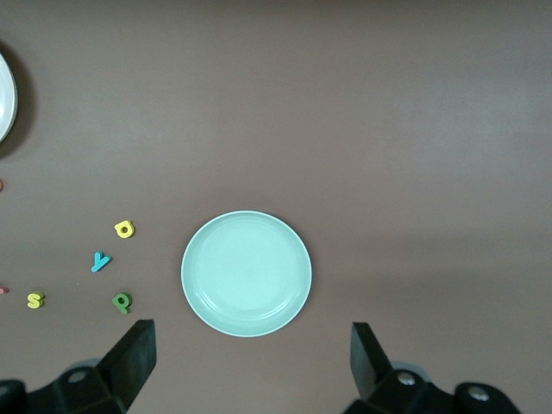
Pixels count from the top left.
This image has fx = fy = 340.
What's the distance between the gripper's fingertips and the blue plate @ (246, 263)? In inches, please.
Approx. 14.4 in
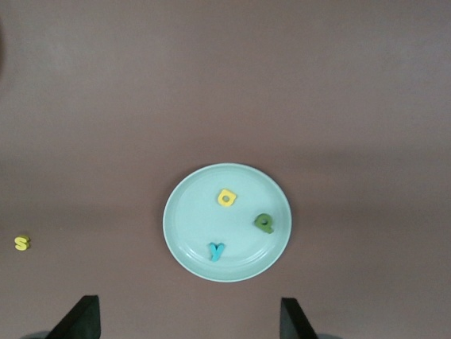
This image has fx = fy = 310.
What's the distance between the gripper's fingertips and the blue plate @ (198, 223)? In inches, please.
Approx. 13.1 in
